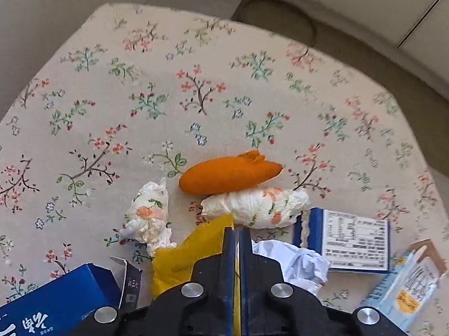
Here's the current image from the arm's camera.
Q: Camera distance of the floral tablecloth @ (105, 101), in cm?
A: approx. 25.1cm
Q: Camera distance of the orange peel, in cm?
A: approx. 22.4cm
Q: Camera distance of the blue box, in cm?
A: approx. 13.0cm
